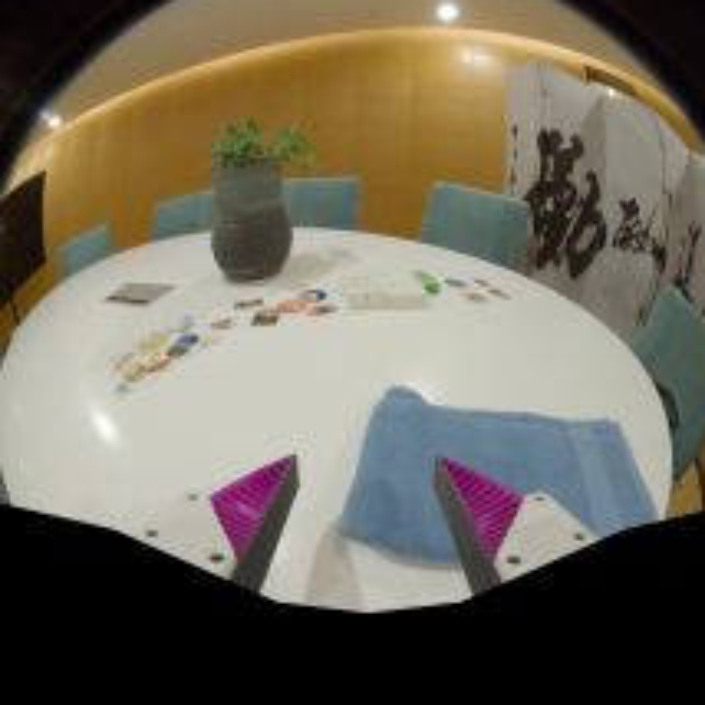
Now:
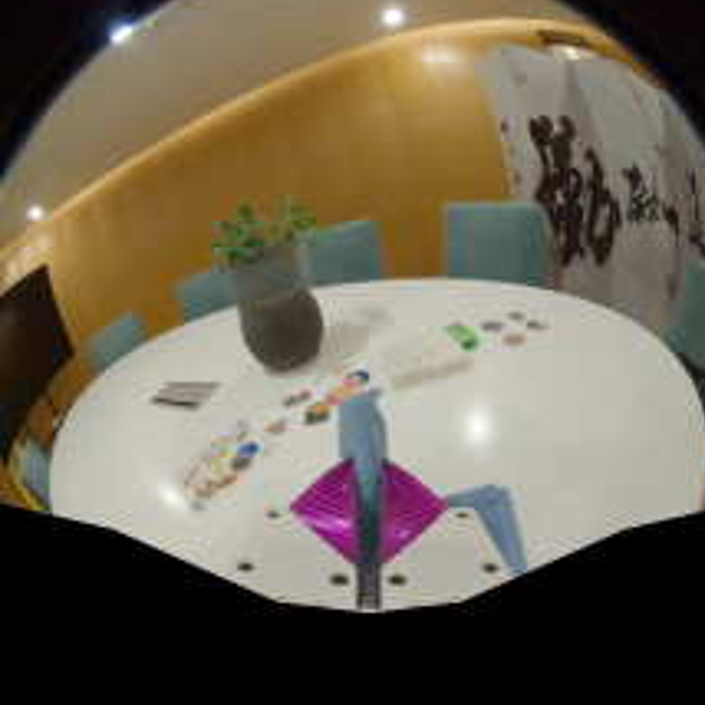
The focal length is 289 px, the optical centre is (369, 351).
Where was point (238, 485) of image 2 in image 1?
[169, 371]
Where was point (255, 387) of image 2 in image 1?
[209, 291]
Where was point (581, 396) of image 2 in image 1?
[536, 355]
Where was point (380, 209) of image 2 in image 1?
[370, 178]
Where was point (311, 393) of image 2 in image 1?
[264, 301]
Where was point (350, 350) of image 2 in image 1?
[312, 275]
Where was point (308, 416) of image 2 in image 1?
[255, 318]
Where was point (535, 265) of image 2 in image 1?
[508, 255]
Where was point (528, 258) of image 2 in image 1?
[503, 248]
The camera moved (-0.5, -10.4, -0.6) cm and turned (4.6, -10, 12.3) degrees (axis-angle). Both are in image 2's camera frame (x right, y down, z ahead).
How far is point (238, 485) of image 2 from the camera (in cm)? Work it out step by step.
Same point in image 1: (169, 371)
Lens distortion: too large to triangulate
Depth ≈ 39.9 cm
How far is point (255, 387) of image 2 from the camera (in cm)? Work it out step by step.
Same point in image 1: (209, 291)
Lens distortion: too large to triangulate
Depth ≈ 65.5 cm
